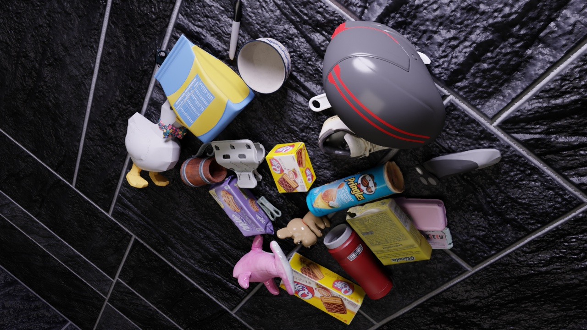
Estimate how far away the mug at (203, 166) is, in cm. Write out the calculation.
Opposite edges: (182, 180), (216, 160)
Actual size across the line of sight ≈ 10.6 cm
Size in the image = sqrt((216 - 182)^2 + (180 - 160)^2) = 39 px
Focal length ≈ 420 px
Depth = focal length * actual size / size in the image = 420 * 10.6 / 39 = 114.2 cm
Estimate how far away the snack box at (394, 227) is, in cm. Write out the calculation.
Opposite edges: (348, 209), (430, 258)
Actual size across the line of sight ≈ 21.3 cm
Size in the image = sqrt((430 - 348)^2 + (258 - 209)^2) = 96 px
Depth = focal length * actual size / size in the image = 420 * 21.3 / 96 = 93.2 cm
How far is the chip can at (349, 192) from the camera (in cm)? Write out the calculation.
Opposite edges: (306, 203), (402, 174)
Actual size across the line of sight ≈ 22.9 cm
Size in the image = sqrt((402 - 306)^2 + (203 - 174)^2) = 100 px
Depth = focal length * actual size / size in the image = 420 * 22.9 / 100 = 96.2 cm
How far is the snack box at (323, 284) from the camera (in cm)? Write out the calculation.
Opposite edges: (289, 261), (362, 301)
Actual size across the line of sight ≈ 23.9 cm
Size in the image = sqrt((362 - 289)^2 + (301 - 261)^2) = 83 px
Depth = focal length * actual size / size in the image = 420 * 23.9 / 83 = 120.9 cm
